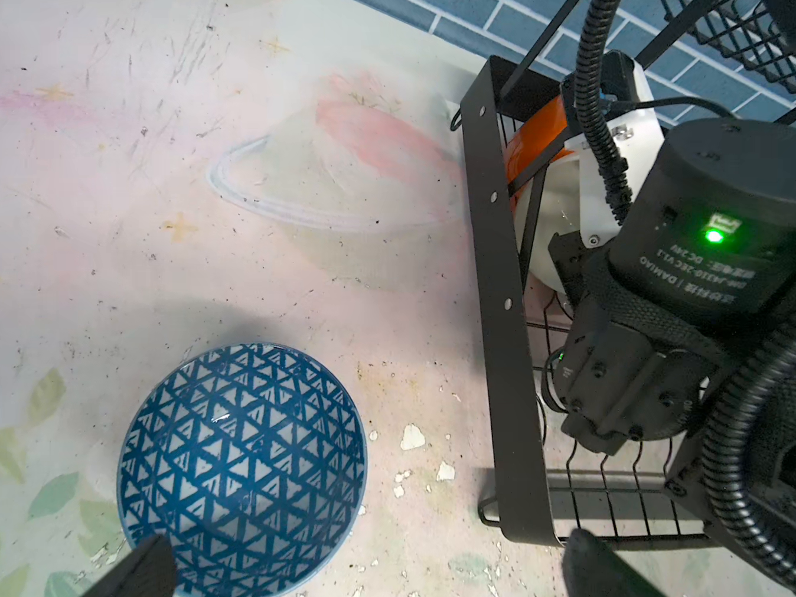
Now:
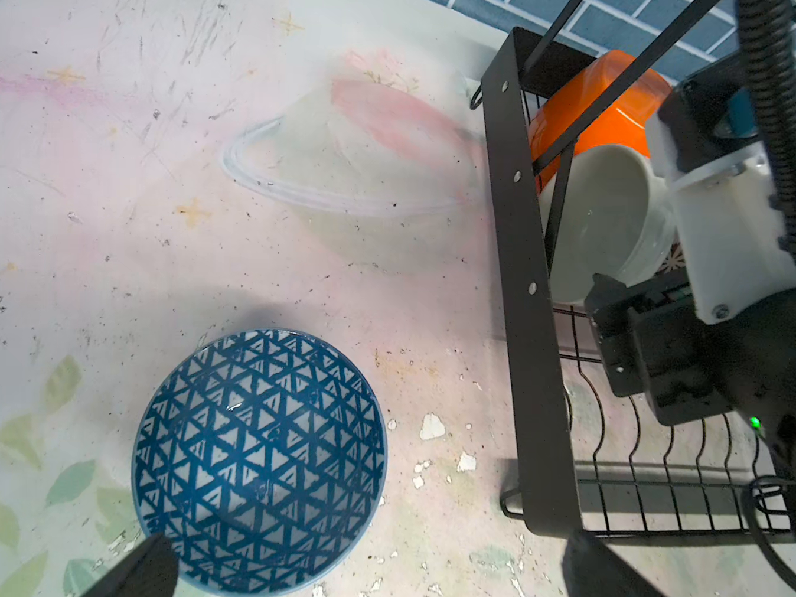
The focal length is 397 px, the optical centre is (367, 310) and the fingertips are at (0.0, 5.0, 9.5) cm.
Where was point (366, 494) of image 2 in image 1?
[347, 503]
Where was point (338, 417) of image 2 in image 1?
[320, 429]
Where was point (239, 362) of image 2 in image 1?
[224, 375]
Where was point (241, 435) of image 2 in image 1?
[225, 447]
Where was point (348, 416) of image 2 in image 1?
[330, 427]
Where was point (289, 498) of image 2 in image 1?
[272, 508]
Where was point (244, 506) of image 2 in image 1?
[228, 516]
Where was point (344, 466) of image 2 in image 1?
[326, 476]
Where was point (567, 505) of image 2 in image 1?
[540, 512]
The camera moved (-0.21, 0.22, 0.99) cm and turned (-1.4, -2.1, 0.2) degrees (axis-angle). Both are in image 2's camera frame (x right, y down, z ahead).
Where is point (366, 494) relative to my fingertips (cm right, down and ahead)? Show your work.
Same point in image 1: (347, 503)
Lens distortion: small
With the camera's turn undone = (347, 503) rotated by (1.4, 2.1, -0.2) degrees = (362, 491)
Shift in x = 362 - 366 = -4 px, too small to triangulate
Depth ≈ 19.4 cm
Right of the camera ≈ 0.0 cm
Down from the camera ≈ 8.3 cm
From the fingertips = (right, down, depth) - fingertips = (0.0, 8.3, 19.4) - (0.0, 5.0, 9.5) = (0.0, 3.3, 9.9) cm
Between the fingers? no
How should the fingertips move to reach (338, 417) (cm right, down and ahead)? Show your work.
Same point in image 1: (320, 429)
Lens distortion: small
With the camera's turn undone = (320, 429) rotated by (1.4, 2.1, -0.2) degrees = (335, 418)
Shift in x = 335 - 338 = -3 px, too small to triangulate
Depth ≈ 23.4 cm
Right of the camera ≈ -1.7 cm
Down from the camera ≈ 5.9 cm
From the fingertips = (right, down, depth) - fingertips = (-1.7, 5.9, 23.4) - (0.0, 5.0, 9.5) = (-1.7, 0.9, 13.9) cm
Between the fingers? no
